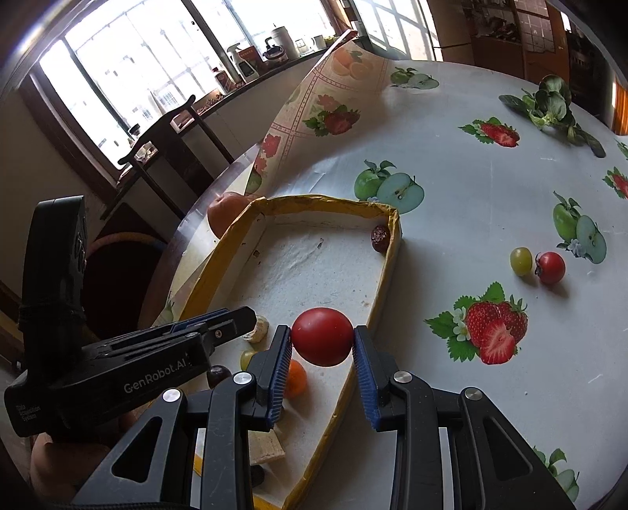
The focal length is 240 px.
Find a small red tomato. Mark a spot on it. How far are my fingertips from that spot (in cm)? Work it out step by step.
Where the fingertips would meet: at (322, 336), depth ~ 12.9 cm
Small red tomato: at (321, 332), depth ~ 10.8 cm
Ahead = object depth - fingertip depth = 10.8 - 12.9 = -2.1 cm
Right of the fingertips ~ -0.1 cm
Down from the fingertips ~ -0.8 cm
Total distance = sqrt(ahead**2 + right**2 + down**2) = sqrt((-2.1)**2 + (-0.1)**2 + (-0.8)**2) = 2.2 cm
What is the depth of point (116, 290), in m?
0.949
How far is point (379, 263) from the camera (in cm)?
23.1
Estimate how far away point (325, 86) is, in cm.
33.8
